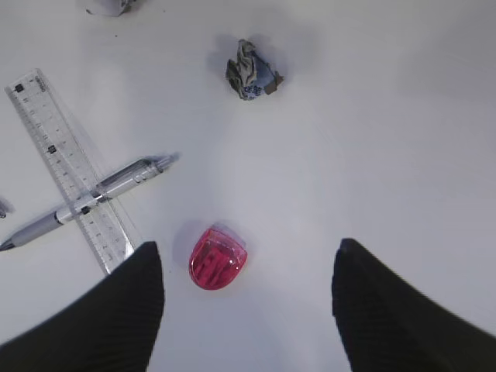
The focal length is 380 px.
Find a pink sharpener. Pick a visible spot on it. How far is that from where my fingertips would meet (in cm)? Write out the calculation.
Where the fingertips would meet: pixel (245, 250), depth: about 12.1 cm
Pink sharpener: pixel (218, 267), depth: about 27.9 cm
Forward = object depth - fingertip depth = 27.9 - 12.1 = 15.8 cm
Right of the fingertips: about -2.2 cm
Down from the fingertips: about 4.5 cm
Straight-line distance = sqrt(forward^2 + right^2 + down^2) = sqrt(15.8^2 + (-2.2)^2 + 4.5^2) = 16.6 cm
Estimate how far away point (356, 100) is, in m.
0.275
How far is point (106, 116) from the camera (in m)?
0.279
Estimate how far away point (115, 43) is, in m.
0.272
